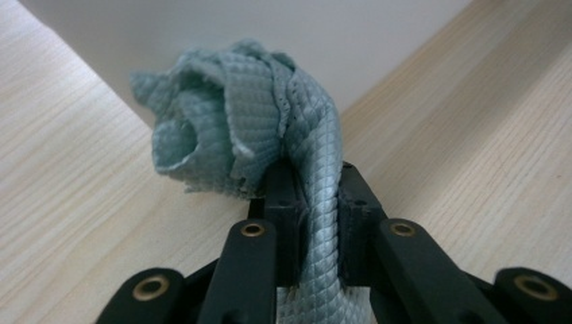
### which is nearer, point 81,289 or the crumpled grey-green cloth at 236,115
crumpled grey-green cloth at 236,115

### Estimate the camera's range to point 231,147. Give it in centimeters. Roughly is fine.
9

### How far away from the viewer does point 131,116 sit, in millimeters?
182

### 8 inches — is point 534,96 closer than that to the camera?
Yes.

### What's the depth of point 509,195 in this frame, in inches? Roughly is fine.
5

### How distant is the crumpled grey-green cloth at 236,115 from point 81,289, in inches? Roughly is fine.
5

